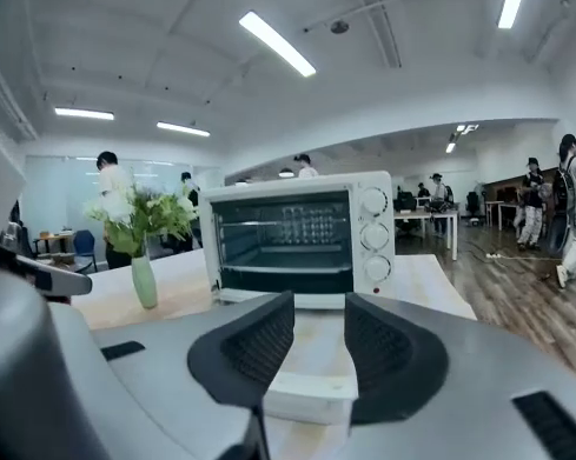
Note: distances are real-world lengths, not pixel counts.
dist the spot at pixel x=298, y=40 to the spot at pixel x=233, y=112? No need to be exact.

Approximately 291 centimeters

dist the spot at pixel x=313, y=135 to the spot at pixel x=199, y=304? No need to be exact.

Approximately 398 centimeters

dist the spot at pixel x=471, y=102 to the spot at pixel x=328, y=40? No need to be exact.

Approximately 285 centimeters

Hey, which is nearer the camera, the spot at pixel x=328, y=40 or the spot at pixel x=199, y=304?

The spot at pixel x=199, y=304

